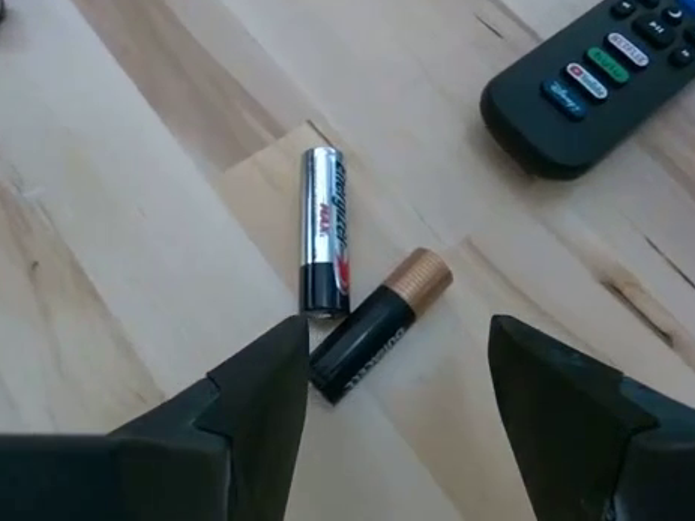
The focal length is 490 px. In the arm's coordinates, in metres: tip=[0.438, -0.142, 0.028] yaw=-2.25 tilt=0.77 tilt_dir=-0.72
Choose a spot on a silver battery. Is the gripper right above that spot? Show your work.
Silver battery: pixel (324, 227)
Spot straight below the gripper: (388, 357)
Gap right in the image ≈ -0.018 m
Gap up in the image ≈ 0.035 m
Image right, in the arm's axes = (cos(yaw), sin(yaw)) = (cos(-2.25), sin(-2.25)) = (-0.628, -0.778)
Image up, in the arm's axes = (-sin(yaw), cos(yaw)) = (0.778, -0.628)
Move = gap right × image right + gap up × image up = -0.018 × (-0.628, -0.778) + 0.035 × (0.778, -0.628) = (0.039, -0.008) m
Target = tip + move = (0.438, -0.142) + (0.039, -0.008) = (0.477, -0.150) m
Distance to move = √(0.039² + (-0.008)²) = 0.040 m
Lined up (within 0.02 m)? 0.040 ≥ 0.02, so no
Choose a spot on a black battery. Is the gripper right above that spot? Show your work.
Black battery: pixel (380, 326)
Spot straight below the gripper: (388, 357)
Gap right in the image ≈ -0.002 m
Gap up in the image ≈ 0.007 m
Image right, in the arm's axes = (cos(yaw), sin(yaw)) = (cos(-2.25), sin(-2.25)) = (-0.628, -0.778)
Image up, in the arm's axes = (-sin(yaw), cos(yaw)) = (0.778, -0.628)
Move = gap right × image right + gap up × image up = -0.002 × (-0.628, -0.778) + 0.007 × (0.778, -0.628) = (0.007, -0.003) m
Target = tip + move = (0.438, -0.142) + (0.007, -0.003) = (0.445, -0.145) m
Distance to move = √(0.007² + (-0.003)²) = 0.008 m
Lined up (within 0.02 m)? 0.008 < 0.02, so yes
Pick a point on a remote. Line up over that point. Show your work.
Remote: pixel (622, 74)
Spot straight below the gripper: (388, 357)
Gap right in the image ≈ 0.073 m
Gap up in the image ≈ 0.085 m
Image right, in the arm's axes = (cos(yaw), sin(yaw)) = (cos(-2.25), sin(-2.25)) = (-0.628, -0.778)
Image up, in the arm's axes = (-sin(yaw), cos(yaw)) = (0.778, -0.628)
Move = gap right × image right + gap up × image up = 0.073 × (-0.628, -0.778) + 0.085 × (0.778, -0.628) = (0.020, -0.110) m
Target = tip + move = (0.438, -0.142) + (0.020, -0.110) = (0.458, -0.252) m
Distance to move = √(0.020² + (-0.110)²) = 0.112 m
Already lined up (within 0.02 m)? 0.112 ≥ 0.02, so no
